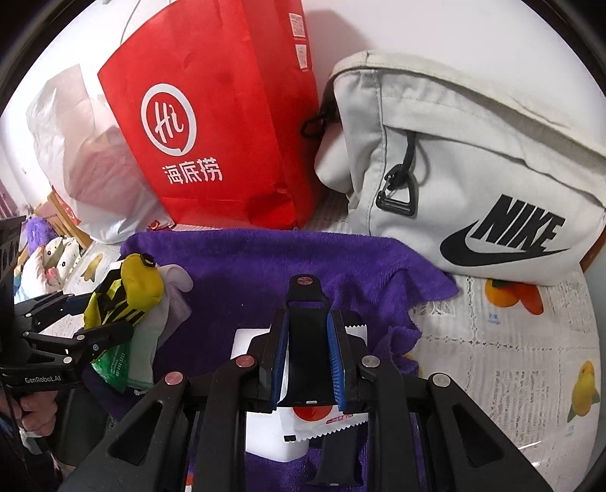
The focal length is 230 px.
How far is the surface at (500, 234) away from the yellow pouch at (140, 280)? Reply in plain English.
Roughly 28.6 cm in a straight line.

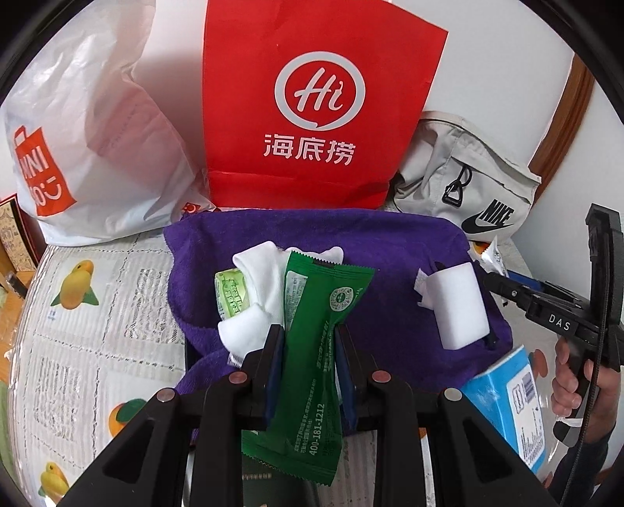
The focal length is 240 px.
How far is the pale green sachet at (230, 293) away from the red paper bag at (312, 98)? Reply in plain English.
Roughly 19.1 cm in a straight line.

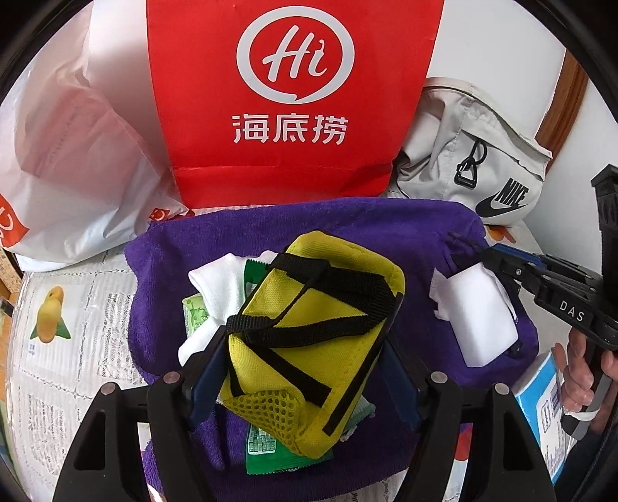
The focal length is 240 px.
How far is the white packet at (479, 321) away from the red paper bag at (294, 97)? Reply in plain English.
Roughly 22.5 cm in a straight line.

